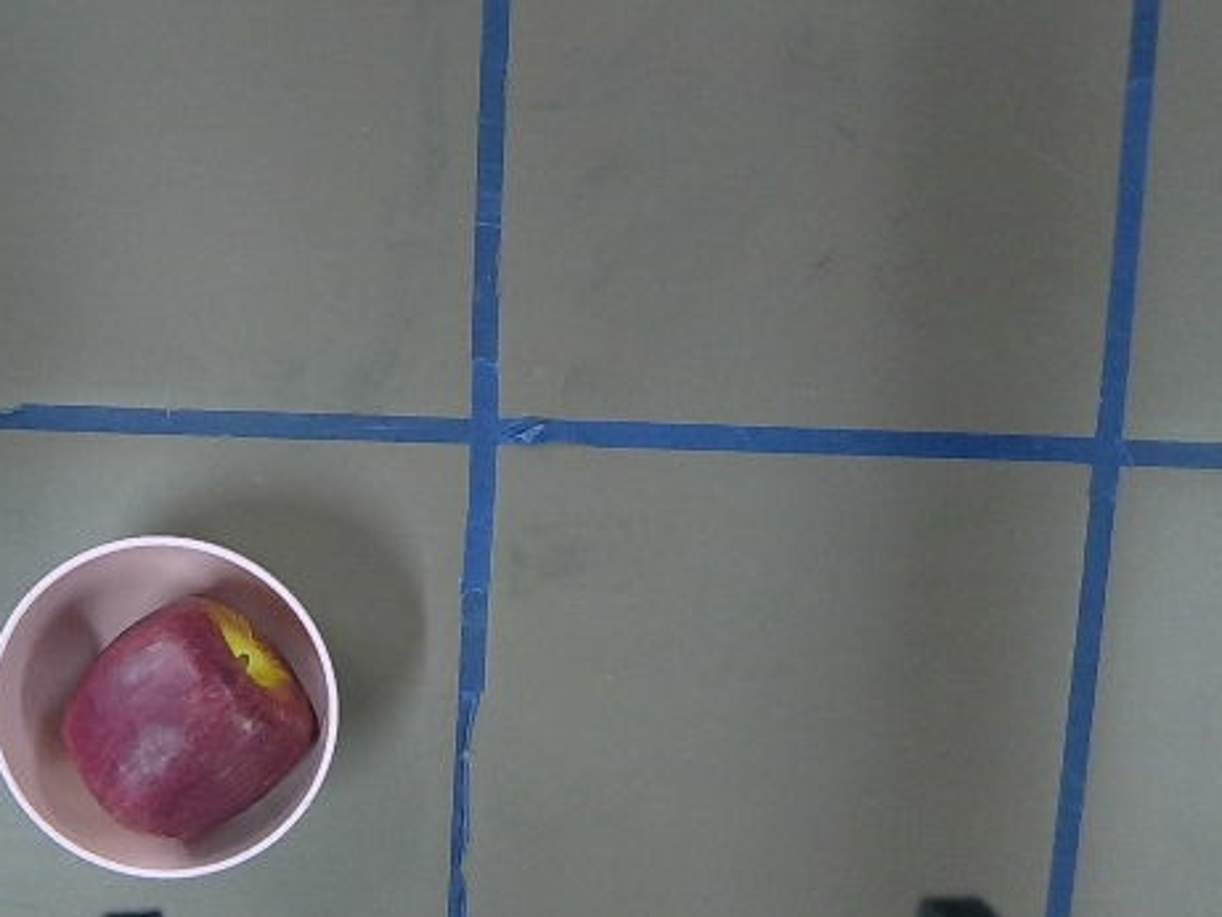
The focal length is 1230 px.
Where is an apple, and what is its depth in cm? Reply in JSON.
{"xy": [192, 719], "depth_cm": 40.6}
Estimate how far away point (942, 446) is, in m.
0.464
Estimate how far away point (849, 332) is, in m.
0.458
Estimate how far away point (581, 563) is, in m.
0.469
